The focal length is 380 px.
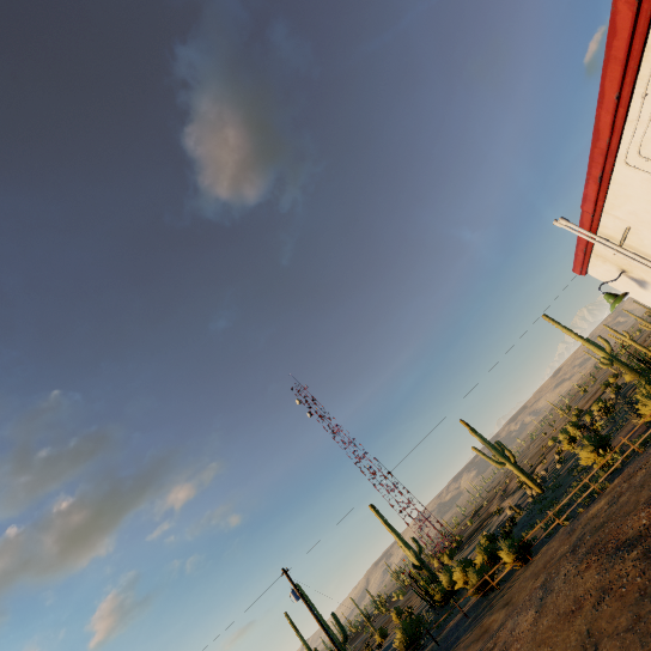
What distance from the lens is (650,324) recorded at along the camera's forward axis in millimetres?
54589

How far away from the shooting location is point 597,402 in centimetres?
5588

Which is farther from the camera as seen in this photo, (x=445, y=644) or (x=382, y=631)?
(x=382, y=631)

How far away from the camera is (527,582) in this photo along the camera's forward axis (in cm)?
1583

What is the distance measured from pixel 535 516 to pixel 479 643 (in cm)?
1624

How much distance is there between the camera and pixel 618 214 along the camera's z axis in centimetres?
517

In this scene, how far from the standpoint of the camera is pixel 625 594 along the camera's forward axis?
7.99 metres

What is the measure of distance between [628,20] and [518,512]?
3953cm

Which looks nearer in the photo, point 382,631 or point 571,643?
point 571,643

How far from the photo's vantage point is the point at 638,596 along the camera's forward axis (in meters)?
7.49

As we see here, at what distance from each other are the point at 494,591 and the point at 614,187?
22572 millimetres

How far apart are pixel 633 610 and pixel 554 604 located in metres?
4.36

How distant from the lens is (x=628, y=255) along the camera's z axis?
595cm

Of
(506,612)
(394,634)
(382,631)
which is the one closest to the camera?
(506,612)

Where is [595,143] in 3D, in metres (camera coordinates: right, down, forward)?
(2.97, -1.97, 4.12)

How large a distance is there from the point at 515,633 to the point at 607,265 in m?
12.5

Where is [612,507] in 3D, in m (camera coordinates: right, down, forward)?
(10.83, 6.89, 13.50)

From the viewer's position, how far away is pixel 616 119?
12.0 feet

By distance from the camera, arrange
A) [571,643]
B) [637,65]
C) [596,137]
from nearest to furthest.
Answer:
[637,65]
[596,137]
[571,643]

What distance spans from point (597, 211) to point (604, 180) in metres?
0.86

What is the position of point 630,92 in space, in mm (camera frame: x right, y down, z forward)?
(2692, -2026, 3320)

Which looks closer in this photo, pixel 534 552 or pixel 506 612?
pixel 506 612

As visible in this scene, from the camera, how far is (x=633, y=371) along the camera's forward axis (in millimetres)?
31811
